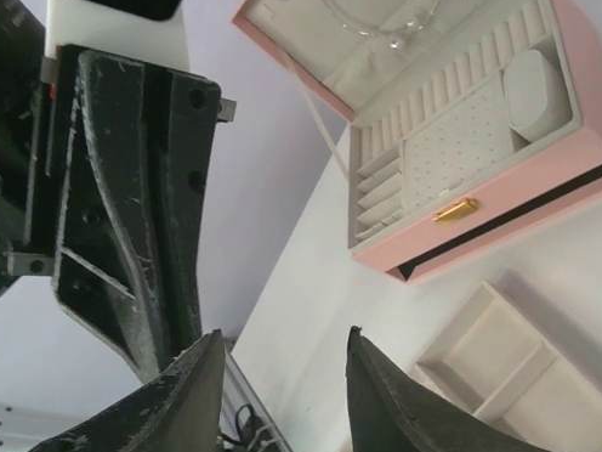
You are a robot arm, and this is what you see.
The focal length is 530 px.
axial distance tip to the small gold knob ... 0.229 m
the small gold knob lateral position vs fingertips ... right 0.138 m
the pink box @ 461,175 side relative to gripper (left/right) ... right
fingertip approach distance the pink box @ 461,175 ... 0.250 m
